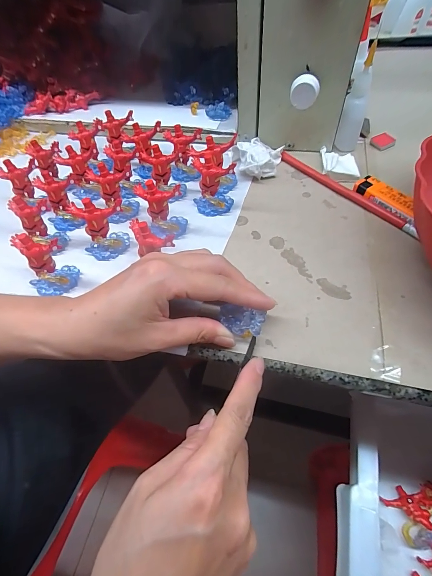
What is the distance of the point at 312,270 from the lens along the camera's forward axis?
23.6 centimetres

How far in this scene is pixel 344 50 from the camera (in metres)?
0.25

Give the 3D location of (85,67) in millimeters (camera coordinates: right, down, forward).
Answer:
(-183, -308, 411)

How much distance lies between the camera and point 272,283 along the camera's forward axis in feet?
0.76

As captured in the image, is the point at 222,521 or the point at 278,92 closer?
the point at 222,521

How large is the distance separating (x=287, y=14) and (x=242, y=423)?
1.035ft

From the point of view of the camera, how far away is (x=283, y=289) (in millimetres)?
228

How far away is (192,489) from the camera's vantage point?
13.3 cm

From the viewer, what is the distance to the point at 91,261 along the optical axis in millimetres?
262

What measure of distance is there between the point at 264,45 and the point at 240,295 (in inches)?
9.54

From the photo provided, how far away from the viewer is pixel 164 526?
0.13 m

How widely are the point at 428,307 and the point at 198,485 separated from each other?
0.19 m

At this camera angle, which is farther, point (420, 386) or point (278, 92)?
point (278, 92)

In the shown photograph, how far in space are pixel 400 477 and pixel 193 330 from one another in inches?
13.19

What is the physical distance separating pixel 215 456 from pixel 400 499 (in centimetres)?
30.8

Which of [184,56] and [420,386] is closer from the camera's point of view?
[420,386]

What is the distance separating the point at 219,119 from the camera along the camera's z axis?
1.156 feet

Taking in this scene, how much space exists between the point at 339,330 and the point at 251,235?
4.39 inches

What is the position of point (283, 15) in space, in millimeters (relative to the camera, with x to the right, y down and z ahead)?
(56, -228, 246)

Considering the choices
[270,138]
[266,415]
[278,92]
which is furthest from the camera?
[266,415]

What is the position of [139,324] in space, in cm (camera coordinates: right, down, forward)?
(-4.4, 2.1, 16.8)

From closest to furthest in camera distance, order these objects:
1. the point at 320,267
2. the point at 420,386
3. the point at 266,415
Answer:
the point at 420,386 → the point at 320,267 → the point at 266,415

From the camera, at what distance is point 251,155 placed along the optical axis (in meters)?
0.30
